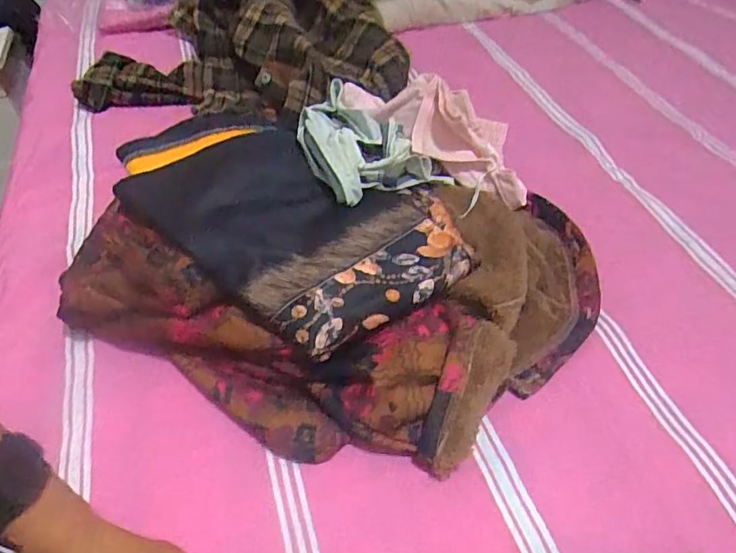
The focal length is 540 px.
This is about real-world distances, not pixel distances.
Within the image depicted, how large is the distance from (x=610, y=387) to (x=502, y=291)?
0.14 metres

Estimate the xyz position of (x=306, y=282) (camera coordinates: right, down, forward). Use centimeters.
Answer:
(-5.5, 0.5, 47.8)

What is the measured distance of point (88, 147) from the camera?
79.6cm

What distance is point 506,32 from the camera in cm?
107.7

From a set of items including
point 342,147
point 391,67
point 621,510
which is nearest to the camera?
point 621,510

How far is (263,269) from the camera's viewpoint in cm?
48.7

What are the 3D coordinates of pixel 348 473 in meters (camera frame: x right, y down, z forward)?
(-0.018, 0.177, 0.481)

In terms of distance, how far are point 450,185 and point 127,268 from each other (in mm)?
369

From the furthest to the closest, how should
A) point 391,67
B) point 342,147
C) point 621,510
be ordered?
1. point 391,67
2. point 342,147
3. point 621,510

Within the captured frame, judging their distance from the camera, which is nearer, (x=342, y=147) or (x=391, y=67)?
(x=342, y=147)

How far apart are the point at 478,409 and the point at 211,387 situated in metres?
0.25

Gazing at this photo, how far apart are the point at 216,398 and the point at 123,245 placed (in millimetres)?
169

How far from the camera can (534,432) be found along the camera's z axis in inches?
19.83

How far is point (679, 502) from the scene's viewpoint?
46.3 cm

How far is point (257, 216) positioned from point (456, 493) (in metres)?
0.31

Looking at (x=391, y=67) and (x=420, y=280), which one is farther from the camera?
(x=391, y=67)

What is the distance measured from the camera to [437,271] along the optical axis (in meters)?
0.53

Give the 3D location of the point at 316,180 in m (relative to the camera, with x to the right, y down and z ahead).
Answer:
(-0.055, -0.102, 0.571)

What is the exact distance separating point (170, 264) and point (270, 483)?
0.21 m

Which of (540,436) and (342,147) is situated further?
(342,147)

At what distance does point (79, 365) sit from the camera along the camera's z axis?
562 millimetres

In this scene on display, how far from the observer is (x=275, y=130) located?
1.962 feet

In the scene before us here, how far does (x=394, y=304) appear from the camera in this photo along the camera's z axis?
19.65 inches
